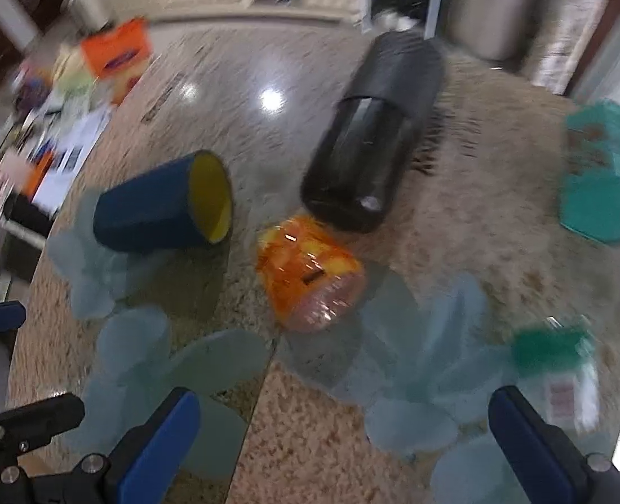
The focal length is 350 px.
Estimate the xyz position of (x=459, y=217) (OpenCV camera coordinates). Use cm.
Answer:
(11.8, -2.9, 25.7)

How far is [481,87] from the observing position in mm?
299

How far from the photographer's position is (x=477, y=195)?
26.1 cm

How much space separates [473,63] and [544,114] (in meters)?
0.095

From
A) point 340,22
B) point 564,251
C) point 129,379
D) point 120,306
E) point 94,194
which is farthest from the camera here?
point 340,22

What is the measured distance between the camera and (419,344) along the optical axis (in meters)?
0.231

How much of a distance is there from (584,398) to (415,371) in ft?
0.401

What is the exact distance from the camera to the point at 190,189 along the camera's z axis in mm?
225

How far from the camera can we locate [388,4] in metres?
1.286

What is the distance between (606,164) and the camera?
0.181 m

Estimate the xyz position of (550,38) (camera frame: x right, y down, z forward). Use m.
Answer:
(0.882, -0.873, 0.907)

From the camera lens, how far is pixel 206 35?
39.5 cm

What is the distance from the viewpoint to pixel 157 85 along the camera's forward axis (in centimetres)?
37.3

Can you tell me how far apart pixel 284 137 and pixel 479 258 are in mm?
198

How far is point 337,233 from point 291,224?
0.197ft

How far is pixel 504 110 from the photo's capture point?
286mm

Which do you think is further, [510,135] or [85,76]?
[85,76]

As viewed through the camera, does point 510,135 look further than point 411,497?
Yes

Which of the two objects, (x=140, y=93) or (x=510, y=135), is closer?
(x=510, y=135)

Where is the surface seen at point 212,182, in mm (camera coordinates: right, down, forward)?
(-74, -53, 254)

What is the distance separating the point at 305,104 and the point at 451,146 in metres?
0.143

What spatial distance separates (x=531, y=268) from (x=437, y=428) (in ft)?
0.476

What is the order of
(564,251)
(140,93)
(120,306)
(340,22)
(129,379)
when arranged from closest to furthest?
1. (564,251)
2. (129,379)
3. (120,306)
4. (140,93)
5. (340,22)
